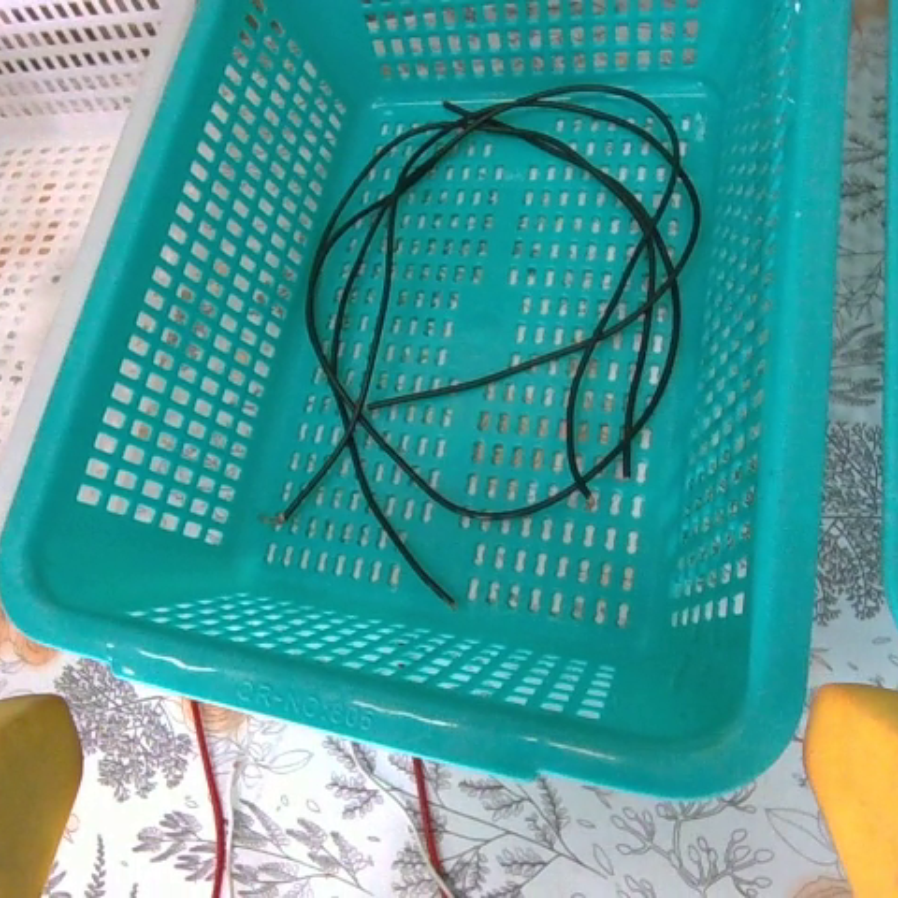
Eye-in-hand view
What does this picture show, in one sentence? A teal plastic basket holding loosely coiled black cords sits on a patterned surface, with red and white cords in front of it and yellow gripper fingers at the lower edges.
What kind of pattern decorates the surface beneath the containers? Plant and leaf drawings
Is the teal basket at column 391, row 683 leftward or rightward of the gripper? My answer: left.
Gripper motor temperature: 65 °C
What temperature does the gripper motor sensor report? 65 °C
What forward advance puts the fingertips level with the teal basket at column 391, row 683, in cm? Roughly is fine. 9 cm from the fingertips.
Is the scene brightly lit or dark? Brightly lit
